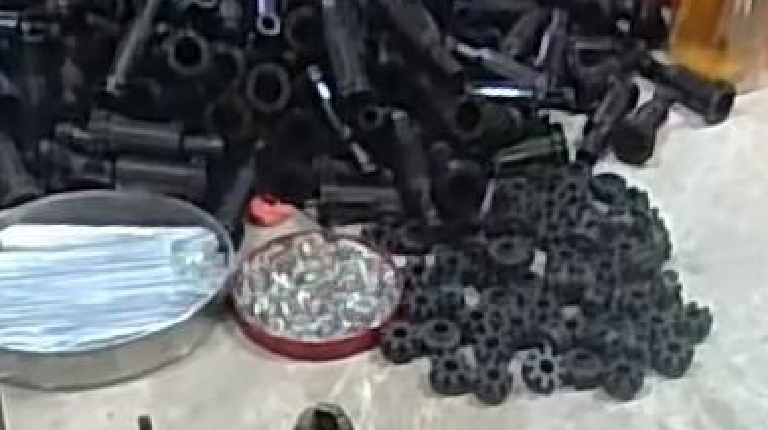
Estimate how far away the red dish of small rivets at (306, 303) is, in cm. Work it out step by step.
Opposite edges: (230, 295), (401, 295)
Actual span ≈ 8.4 cm
Span in pixels = 401 − 230 = 171 px
Focal length ≈ 1270 px
Distance = focal length × actual span / span in pixels = 1270 × 8.4 / 171 = 62.4 cm
